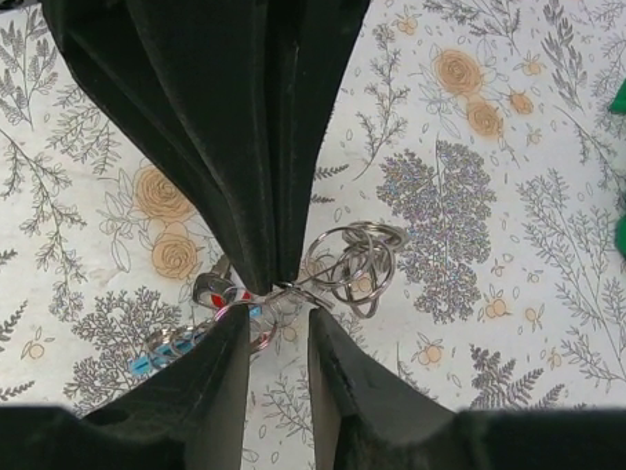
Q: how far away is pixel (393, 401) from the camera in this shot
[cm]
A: 8.3 centimetres
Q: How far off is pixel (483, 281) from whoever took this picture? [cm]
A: 36.5 centimetres
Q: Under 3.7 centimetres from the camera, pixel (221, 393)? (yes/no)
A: no
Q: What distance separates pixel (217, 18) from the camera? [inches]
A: 3.0 inches
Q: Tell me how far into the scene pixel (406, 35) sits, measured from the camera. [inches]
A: 16.2 inches
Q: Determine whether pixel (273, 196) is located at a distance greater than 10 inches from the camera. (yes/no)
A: no
